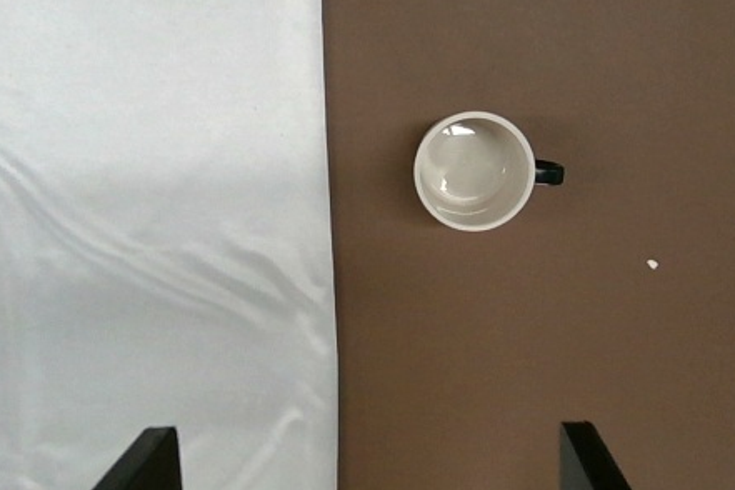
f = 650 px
From the camera's perspective on the wrist, up or down to point at the cup at 479,170? Reply in plain English. Nudge it up.
The cup at 479,170 left of the gripper? no
Would the cup at 479,170 remain out ahead of the end effector after it moves 0.6 meters forward? no
